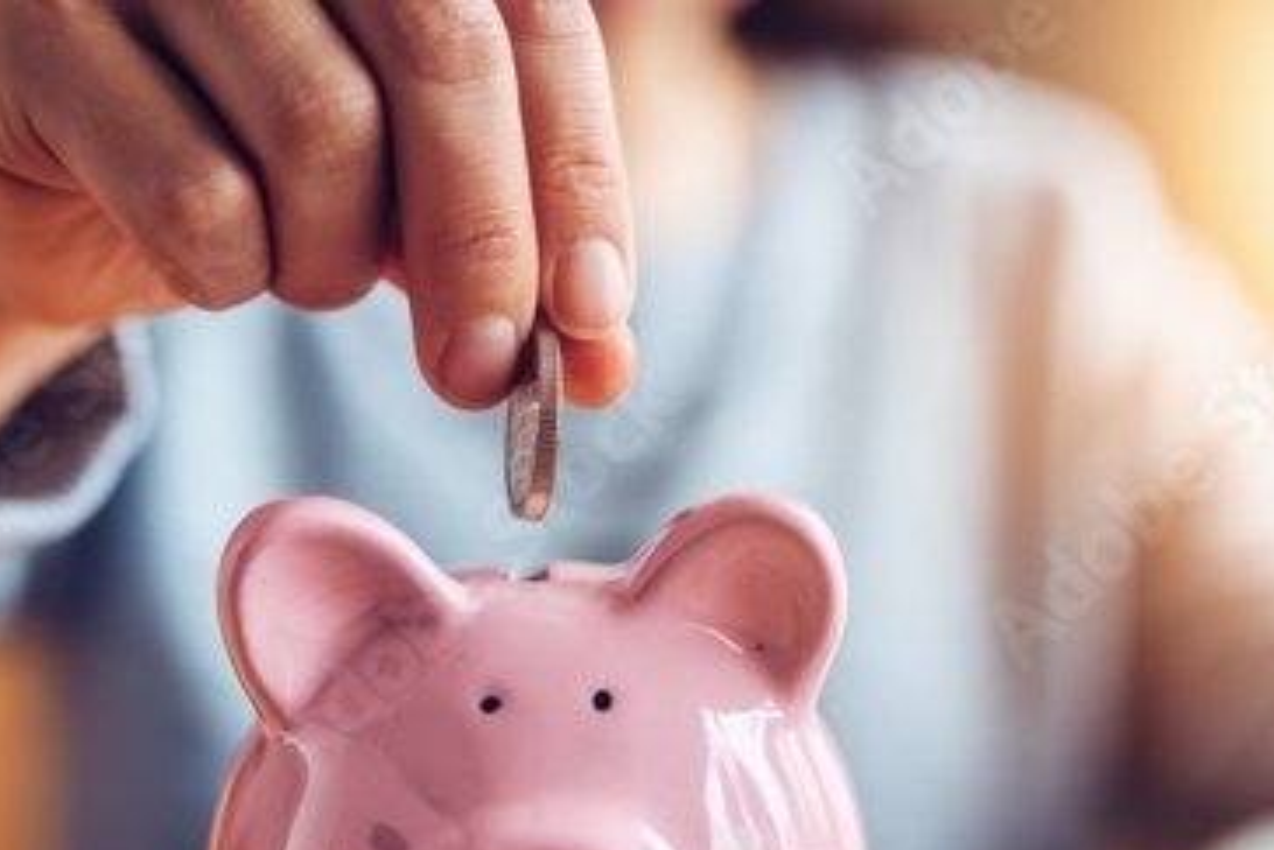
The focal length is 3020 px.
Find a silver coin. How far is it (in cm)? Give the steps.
Position in the image: (533, 425)
Edge pixels: (526, 519), (544, 320)
Apparent size = sqrt((544 - 526)**2 + (519 - 320)**2) = 200 px
True size ~ 2.7 cm
Distance from the camera = focal length * true size / apparent size = 3020 * 2.7 / 200 = 40.8 cm
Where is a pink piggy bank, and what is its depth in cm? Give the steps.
Position in the image: (533, 764)
Edge pixels: (239, 757), (841, 764)
Apparent size = sqrt((841 - 239)**2 + (764 - 757)**2) = 602 px
True size ~ 7.8 cm
Distance from the camera = focal length * true size / apparent size = 3020 * 7.8 / 602 = 39.1 cm
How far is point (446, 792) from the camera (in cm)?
38.3
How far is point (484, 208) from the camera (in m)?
0.402
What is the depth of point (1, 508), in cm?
59.2
